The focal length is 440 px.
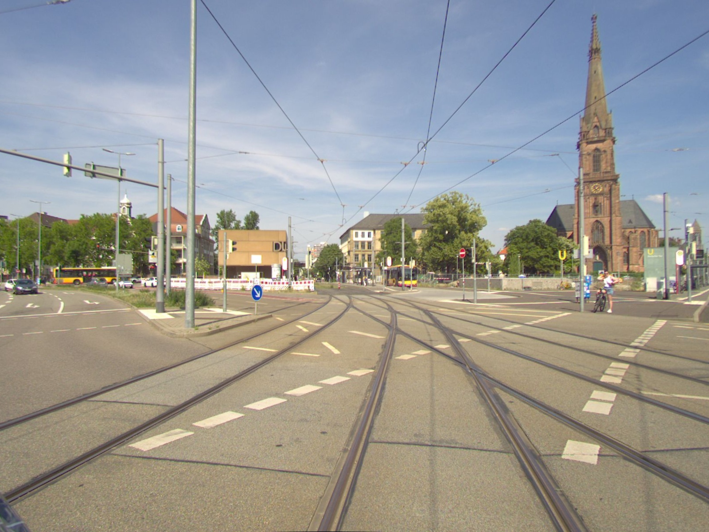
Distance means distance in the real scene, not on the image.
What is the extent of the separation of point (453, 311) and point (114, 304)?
21.4m

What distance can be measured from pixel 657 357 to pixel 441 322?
8.11m

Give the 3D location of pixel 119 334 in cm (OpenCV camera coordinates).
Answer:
(-714, 204, 1308)

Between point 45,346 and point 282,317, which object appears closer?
point 45,346

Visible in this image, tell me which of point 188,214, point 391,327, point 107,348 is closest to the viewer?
point 107,348

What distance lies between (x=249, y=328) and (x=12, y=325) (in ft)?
32.5

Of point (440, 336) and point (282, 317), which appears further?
point (282, 317)

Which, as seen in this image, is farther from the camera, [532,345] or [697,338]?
[697,338]

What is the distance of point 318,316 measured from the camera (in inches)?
759

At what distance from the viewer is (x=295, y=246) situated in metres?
43.0

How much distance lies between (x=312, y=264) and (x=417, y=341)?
35.3 m

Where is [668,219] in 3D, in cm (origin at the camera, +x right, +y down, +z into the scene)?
(2186, -316, 3220)

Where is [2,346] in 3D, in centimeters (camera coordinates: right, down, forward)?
(-927, 206, 1116)

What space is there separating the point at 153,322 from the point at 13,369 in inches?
327

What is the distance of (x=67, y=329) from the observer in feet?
47.8

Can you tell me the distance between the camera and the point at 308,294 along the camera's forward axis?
43.1 metres

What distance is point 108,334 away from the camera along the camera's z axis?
1311 cm

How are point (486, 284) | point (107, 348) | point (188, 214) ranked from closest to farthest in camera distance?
point (107, 348) → point (188, 214) → point (486, 284)

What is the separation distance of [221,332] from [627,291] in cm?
5513

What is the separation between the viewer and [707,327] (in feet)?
49.5

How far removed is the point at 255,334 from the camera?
12986 millimetres

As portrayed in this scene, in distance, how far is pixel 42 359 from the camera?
9.00 meters

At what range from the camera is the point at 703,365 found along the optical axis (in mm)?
8383
